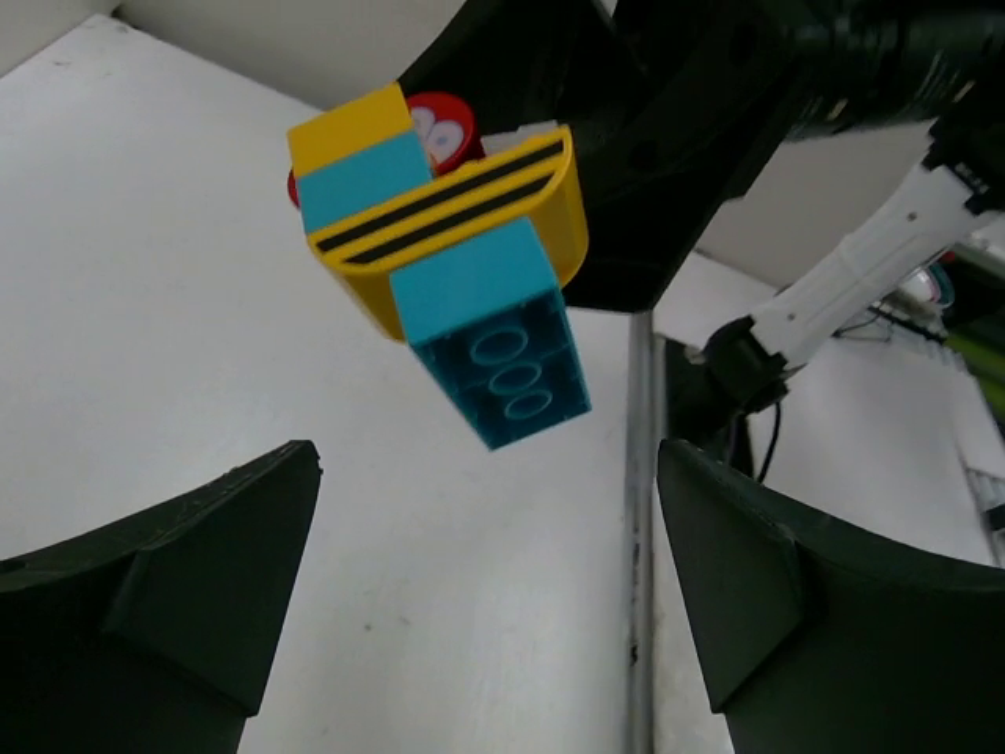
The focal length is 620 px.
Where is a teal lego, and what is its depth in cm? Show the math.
Pixel: (479, 305)
Opposite edges: (426, 367), (564, 310)
Size in pixels = sqrt((564 - 426)^2 + (367 - 310)^2) = 149 px
Real size ≈ 3.1 cm
Distance = focal length * real size / size in pixels = 620 * 3.1 / 149 = 12.9 cm
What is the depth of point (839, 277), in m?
0.511
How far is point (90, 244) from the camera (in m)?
0.526
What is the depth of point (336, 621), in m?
0.437
